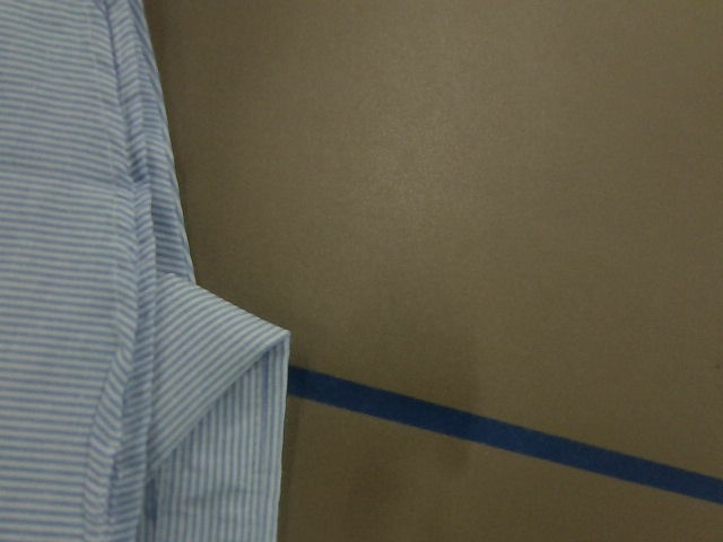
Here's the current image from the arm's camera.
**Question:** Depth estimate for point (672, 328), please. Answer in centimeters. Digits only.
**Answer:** 23

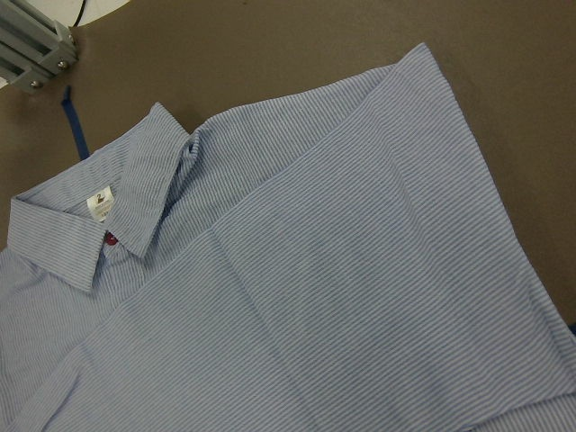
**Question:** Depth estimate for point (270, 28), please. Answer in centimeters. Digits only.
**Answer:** 33

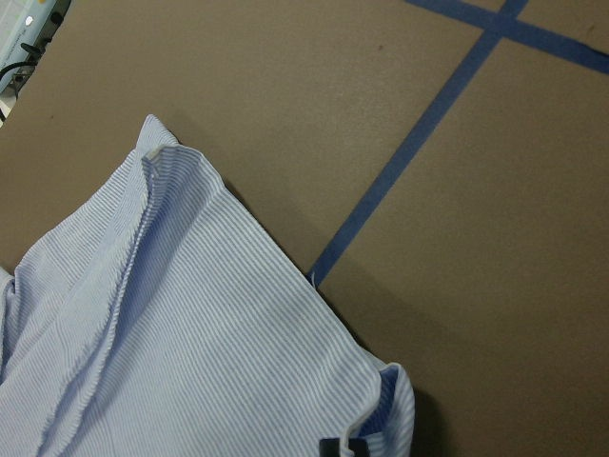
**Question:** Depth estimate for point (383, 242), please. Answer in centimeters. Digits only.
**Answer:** 22

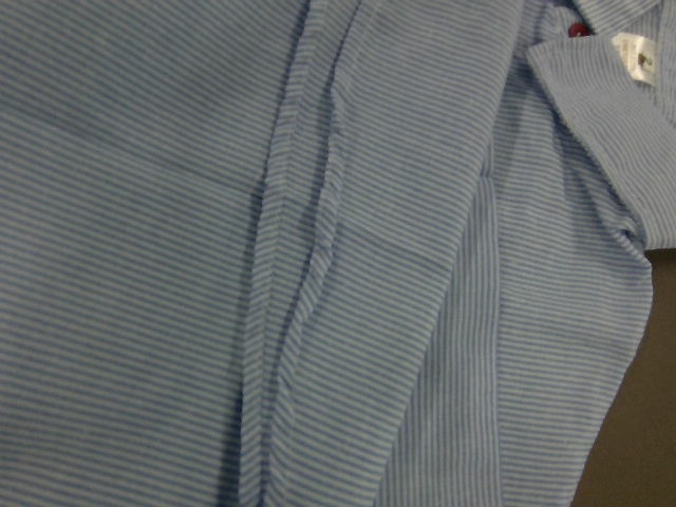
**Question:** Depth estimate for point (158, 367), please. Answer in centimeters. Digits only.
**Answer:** 15

